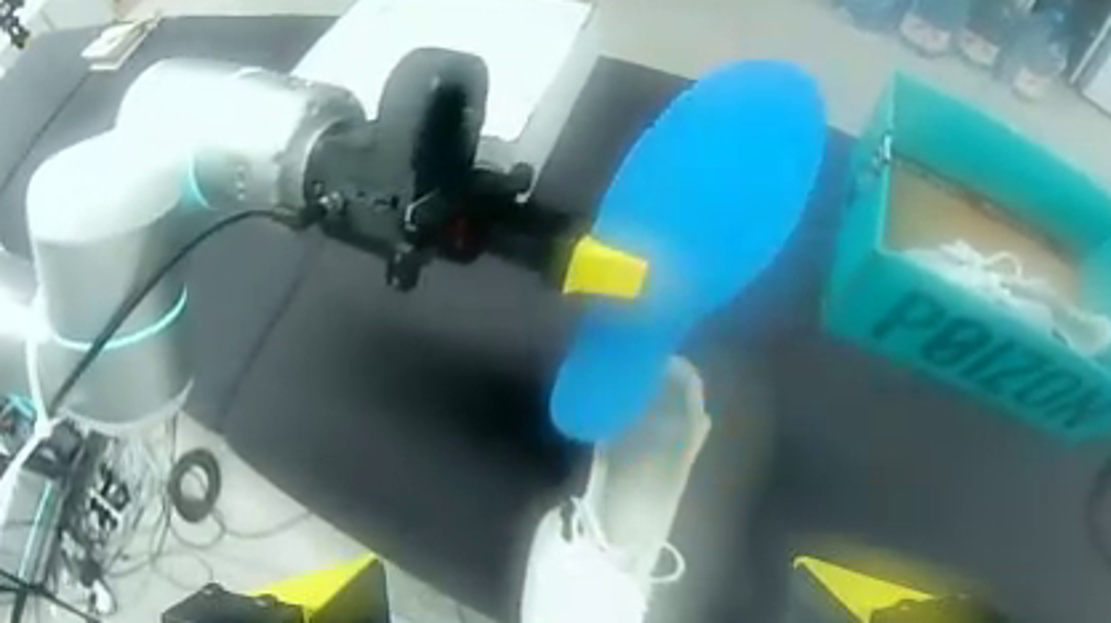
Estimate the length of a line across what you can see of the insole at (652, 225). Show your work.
Actual size ≈ 8.3 cm
Opposite edges: (608, 187), (734, 297)
Size in the image = sqrt((734 - 608)^2 + (297 - 187)^2) = 167 px
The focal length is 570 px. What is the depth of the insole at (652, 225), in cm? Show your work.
Depth = focal length * actual size / size in the image = 570 * 8.3 / 167 = 28.3 cm
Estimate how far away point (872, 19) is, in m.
1.86
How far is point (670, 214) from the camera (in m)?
0.26
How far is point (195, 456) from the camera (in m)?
1.30
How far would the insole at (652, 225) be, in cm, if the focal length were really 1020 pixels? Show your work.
Depth = focal length * actual size / size in the image = 1020 * 8.3 / 167 = 50.7 cm
